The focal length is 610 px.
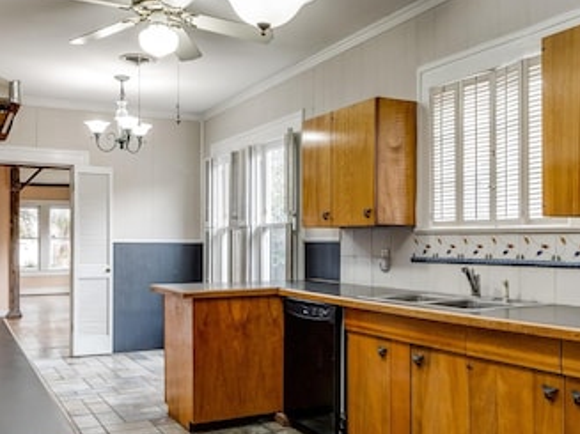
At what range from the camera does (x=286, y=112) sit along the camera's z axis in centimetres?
567

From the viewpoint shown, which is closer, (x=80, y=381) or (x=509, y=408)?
(x=509, y=408)

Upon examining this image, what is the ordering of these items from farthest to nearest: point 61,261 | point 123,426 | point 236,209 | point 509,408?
point 61,261, point 236,209, point 123,426, point 509,408

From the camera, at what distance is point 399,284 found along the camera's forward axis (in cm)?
414

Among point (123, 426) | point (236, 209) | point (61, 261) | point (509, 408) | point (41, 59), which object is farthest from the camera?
point (61, 261)

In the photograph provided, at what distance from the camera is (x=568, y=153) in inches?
108

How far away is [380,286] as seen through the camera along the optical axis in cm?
431

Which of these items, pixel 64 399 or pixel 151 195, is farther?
pixel 151 195

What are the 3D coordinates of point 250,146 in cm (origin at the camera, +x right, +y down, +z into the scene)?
(-40, -70, 611)

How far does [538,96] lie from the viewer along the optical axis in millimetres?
3273

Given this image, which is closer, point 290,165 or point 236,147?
point 290,165

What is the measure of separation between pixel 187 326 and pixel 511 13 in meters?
2.69

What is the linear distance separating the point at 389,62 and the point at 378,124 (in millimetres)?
693

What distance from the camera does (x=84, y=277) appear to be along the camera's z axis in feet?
22.0

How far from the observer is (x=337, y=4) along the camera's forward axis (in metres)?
4.12

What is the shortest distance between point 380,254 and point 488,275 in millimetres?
979

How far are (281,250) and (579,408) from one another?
11.5 ft

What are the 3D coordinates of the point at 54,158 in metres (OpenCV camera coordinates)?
(-2.63, -0.64, 6.66)

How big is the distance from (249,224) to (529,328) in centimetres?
390

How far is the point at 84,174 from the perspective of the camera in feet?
22.2

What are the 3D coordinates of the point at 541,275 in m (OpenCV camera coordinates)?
(1.30, 0.31, 3.22)

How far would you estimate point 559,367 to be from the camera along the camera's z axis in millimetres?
2352

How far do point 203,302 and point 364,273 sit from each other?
1258 mm
